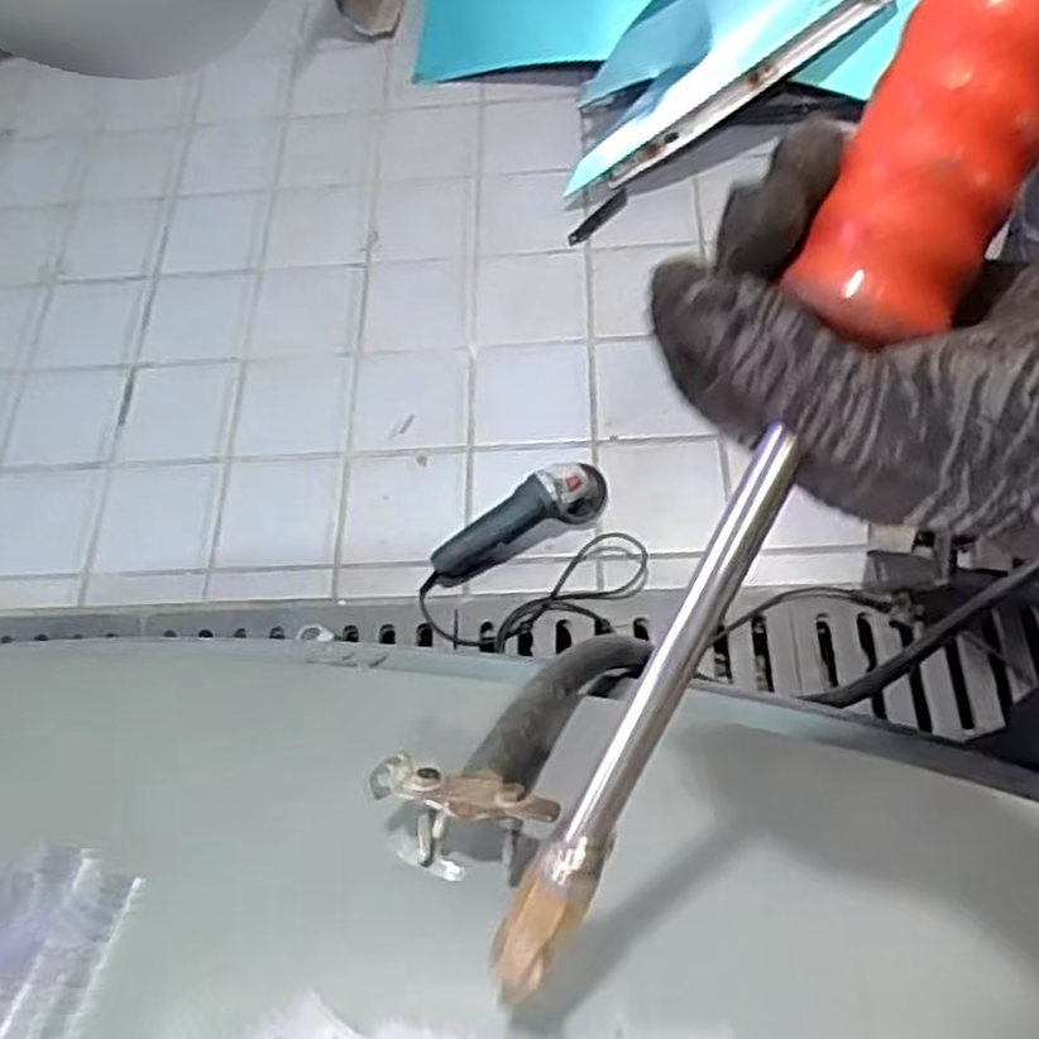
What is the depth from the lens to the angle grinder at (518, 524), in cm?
143.5
